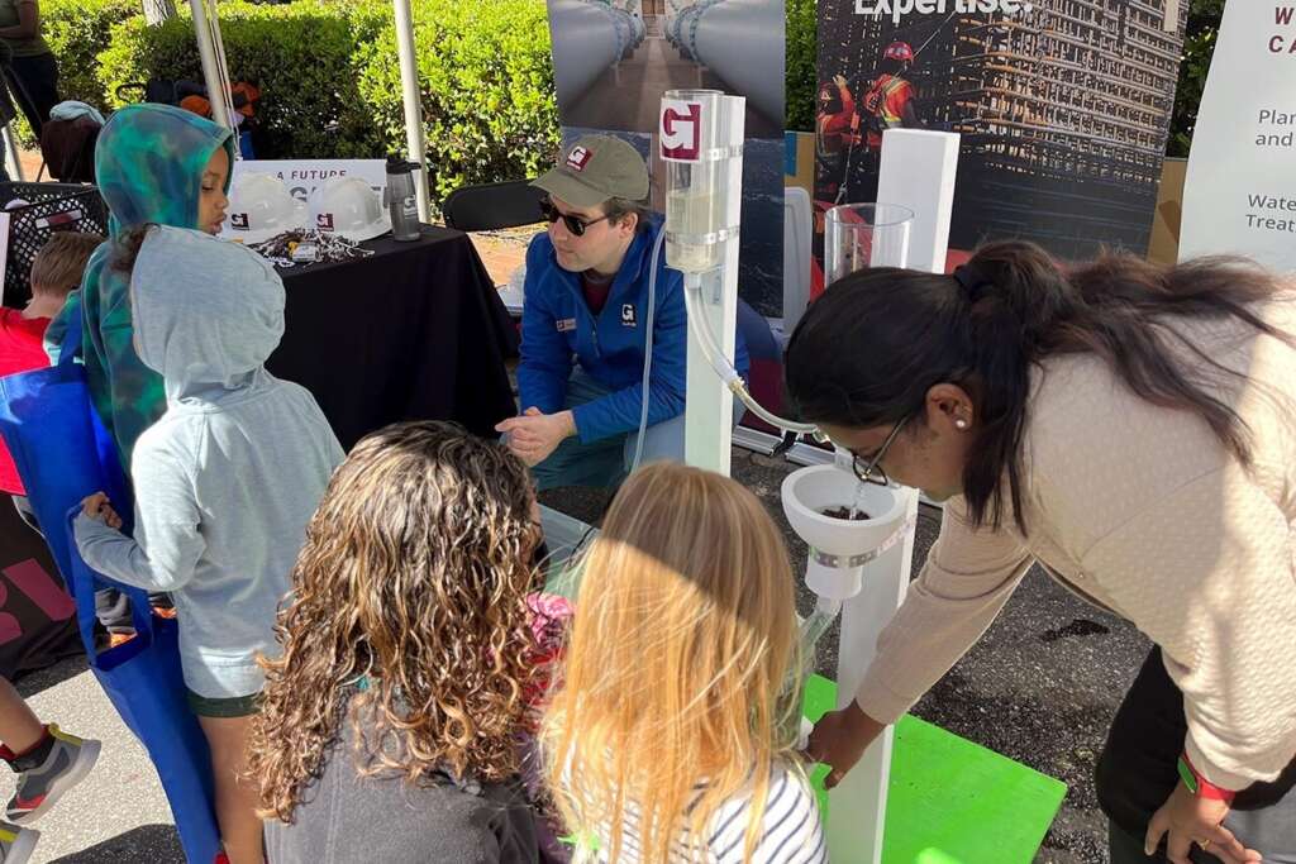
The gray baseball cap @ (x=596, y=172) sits 107.7 inches from the camera.
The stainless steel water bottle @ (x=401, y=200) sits 134.5 inches from the camera.
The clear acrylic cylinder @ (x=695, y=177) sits 71.3 inches from the camera.
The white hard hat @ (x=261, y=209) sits 135.7 inches from the camera.
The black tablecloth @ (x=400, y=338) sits 134.5 inches from the camera.
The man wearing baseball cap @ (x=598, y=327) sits 114.9 inches from the camera.
